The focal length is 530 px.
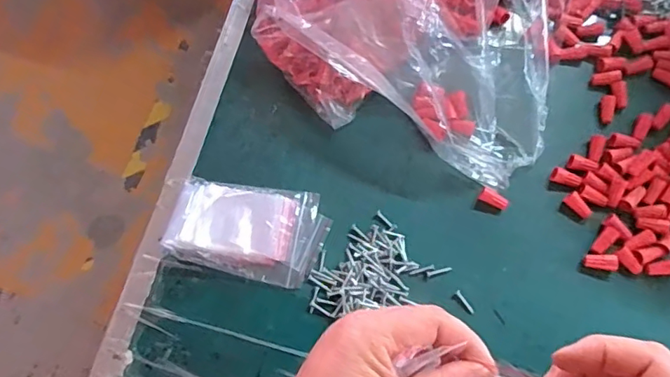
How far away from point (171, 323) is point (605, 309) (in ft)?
1.08

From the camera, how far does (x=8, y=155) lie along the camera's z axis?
4.232ft

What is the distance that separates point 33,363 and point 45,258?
22.8cm

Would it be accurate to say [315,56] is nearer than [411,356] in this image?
No

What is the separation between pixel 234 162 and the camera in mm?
442

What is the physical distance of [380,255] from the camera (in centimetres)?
40.7

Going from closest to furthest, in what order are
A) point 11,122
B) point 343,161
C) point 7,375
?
1. point 343,161
2. point 7,375
3. point 11,122

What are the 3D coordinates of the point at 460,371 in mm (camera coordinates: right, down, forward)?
(62, 91, 262)

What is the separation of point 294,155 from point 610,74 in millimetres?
277

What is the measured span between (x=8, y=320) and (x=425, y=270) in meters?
1.11

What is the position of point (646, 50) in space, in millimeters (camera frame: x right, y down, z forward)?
(273, -121, 461)

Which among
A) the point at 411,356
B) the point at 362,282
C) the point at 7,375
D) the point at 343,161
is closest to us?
the point at 411,356

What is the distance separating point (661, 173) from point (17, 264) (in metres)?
1.27

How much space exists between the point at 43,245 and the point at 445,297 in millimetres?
1113

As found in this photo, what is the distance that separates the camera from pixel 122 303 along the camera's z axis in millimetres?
411

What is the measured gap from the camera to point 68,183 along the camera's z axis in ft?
4.09

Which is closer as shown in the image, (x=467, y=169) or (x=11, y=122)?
(x=467, y=169)

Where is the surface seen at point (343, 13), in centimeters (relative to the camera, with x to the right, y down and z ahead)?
(0.7, -14.5, 43.5)

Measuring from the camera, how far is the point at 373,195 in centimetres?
43.1

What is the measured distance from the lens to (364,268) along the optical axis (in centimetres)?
40.4

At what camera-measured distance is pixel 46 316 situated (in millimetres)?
1172

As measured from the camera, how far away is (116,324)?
0.40 metres
